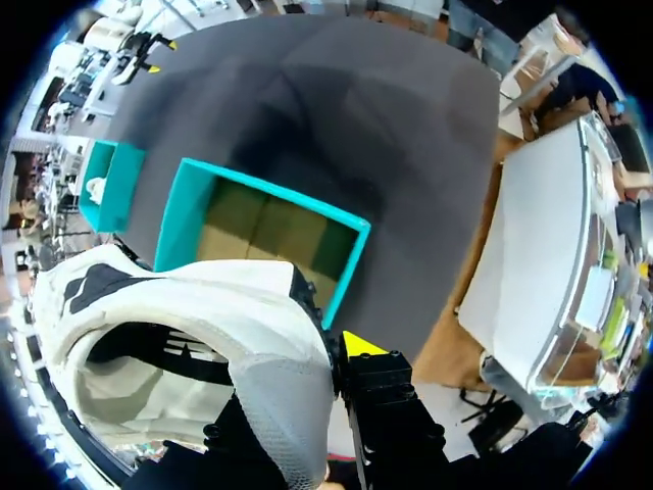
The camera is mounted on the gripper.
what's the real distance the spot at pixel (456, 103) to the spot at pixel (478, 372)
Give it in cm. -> 168.3 cm
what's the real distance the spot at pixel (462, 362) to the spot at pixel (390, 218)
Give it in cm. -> 137.9 cm
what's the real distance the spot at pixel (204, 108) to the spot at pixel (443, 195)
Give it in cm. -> 67.7 cm
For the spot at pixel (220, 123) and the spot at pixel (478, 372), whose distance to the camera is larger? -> the spot at pixel (478, 372)
